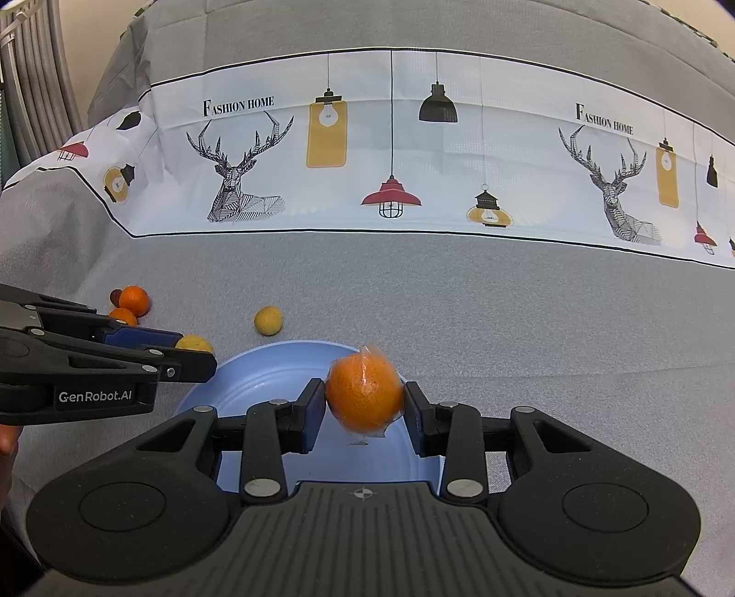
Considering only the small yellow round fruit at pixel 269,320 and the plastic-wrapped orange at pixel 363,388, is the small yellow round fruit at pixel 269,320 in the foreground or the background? the background
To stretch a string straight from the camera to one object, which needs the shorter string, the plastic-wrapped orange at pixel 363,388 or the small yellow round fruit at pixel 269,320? the plastic-wrapped orange
